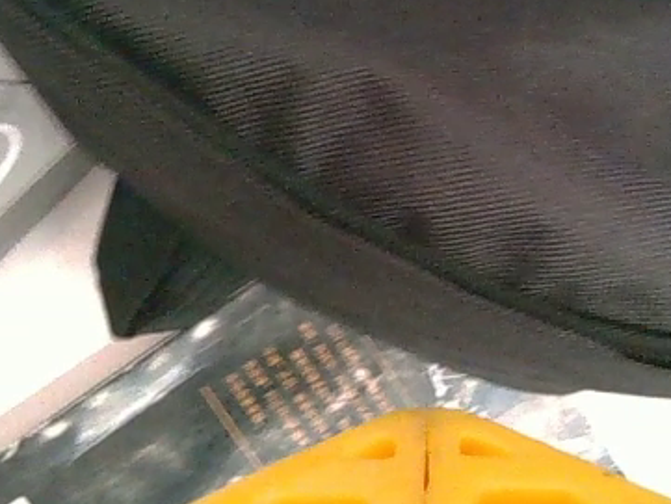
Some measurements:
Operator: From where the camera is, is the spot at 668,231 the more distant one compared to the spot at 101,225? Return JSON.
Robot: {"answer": false}
